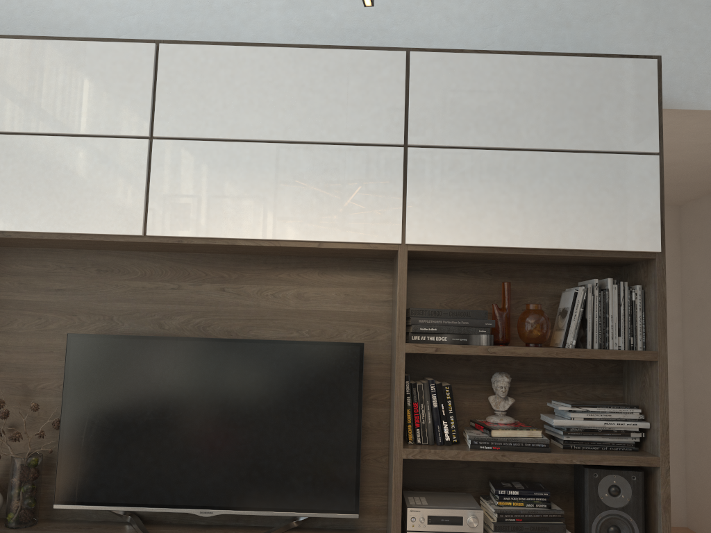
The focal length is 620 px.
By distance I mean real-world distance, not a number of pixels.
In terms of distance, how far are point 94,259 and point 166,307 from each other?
15.1 inches

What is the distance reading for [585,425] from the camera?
2381 mm

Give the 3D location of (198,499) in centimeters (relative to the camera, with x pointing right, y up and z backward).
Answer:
(-63, -93, -246)

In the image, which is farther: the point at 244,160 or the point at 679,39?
the point at 679,39

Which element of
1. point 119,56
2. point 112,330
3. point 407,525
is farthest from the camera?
point 112,330

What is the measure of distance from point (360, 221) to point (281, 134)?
0.46 m

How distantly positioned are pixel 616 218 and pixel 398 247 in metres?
0.85

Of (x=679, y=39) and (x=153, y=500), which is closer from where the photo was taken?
(x=153, y=500)

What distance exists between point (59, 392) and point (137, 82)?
1.34 meters

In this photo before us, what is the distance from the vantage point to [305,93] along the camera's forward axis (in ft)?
7.98

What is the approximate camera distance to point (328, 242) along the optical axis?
2389 mm

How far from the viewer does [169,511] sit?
2451mm

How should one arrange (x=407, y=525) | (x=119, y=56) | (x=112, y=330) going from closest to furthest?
(x=407, y=525), (x=119, y=56), (x=112, y=330)

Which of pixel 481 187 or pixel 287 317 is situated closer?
pixel 481 187

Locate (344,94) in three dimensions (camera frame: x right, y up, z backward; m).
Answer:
(-0.05, 0.68, -2.43)

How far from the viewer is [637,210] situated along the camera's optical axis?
2.39 m

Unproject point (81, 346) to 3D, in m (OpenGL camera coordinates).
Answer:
(-1.12, -0.33, -2.52)

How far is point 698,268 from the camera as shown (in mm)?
4473

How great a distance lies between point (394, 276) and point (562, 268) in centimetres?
76

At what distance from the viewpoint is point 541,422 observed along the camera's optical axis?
2627mm

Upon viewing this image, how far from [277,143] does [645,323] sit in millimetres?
1626

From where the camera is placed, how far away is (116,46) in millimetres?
2451

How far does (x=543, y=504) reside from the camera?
7.82ft
